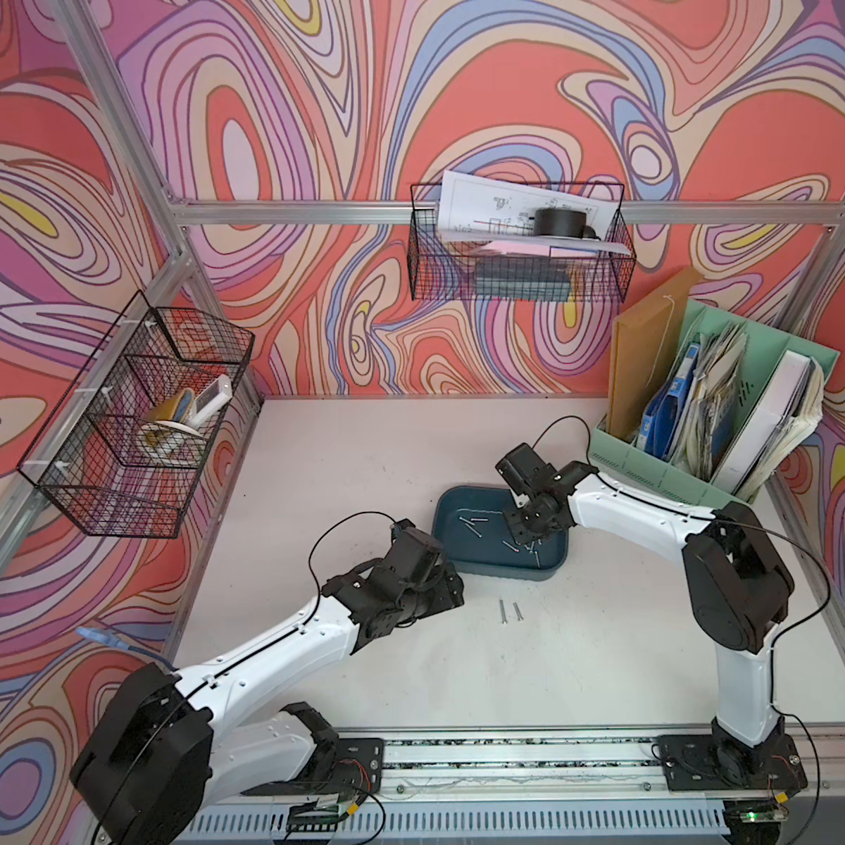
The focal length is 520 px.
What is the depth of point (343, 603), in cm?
58.2
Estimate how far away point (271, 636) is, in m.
0.51
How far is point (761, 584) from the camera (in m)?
0.53
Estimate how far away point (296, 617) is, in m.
0.55
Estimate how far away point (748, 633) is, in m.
0.51
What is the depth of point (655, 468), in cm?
101.4
